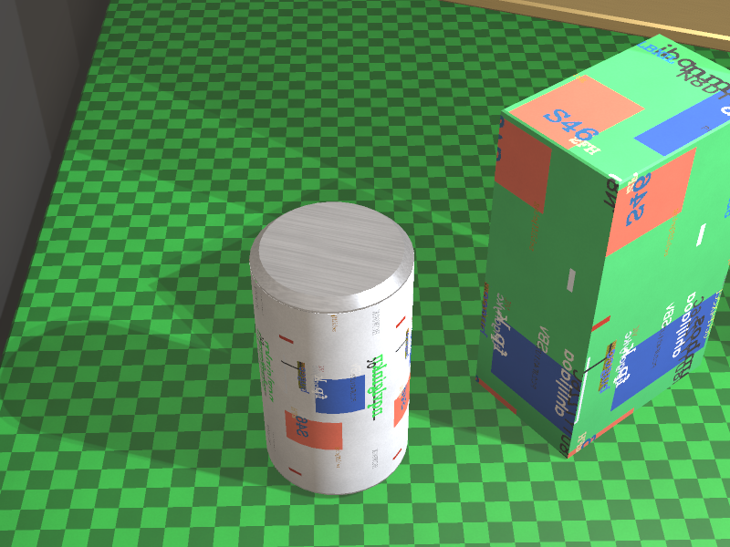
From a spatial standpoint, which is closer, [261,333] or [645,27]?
[261,333]

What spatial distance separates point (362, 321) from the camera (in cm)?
43.4

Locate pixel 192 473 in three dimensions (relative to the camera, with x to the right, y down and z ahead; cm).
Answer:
(-7.9, 9.2, 51.8)

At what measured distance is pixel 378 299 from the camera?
432 millimetres

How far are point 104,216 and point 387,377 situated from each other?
10.30 inches

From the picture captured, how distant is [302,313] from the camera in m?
0.430

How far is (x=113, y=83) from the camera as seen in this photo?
2.500 ft

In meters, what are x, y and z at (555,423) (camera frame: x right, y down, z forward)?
(0.087, 0.069, 0.519)

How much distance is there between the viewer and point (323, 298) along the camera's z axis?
42.8 cm

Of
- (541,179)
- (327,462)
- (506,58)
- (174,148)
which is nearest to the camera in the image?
(541,179)

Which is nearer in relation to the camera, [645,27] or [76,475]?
[76,475]

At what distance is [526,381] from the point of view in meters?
0.522

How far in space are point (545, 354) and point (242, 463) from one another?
14.8cm

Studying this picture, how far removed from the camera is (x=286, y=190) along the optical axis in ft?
2.215

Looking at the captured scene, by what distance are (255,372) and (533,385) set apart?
0.140 metres

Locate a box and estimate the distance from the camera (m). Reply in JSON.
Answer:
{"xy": [606, 240], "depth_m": 0.435}

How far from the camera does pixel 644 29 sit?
0.800 meters

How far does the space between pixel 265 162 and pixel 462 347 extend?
0.635 ft
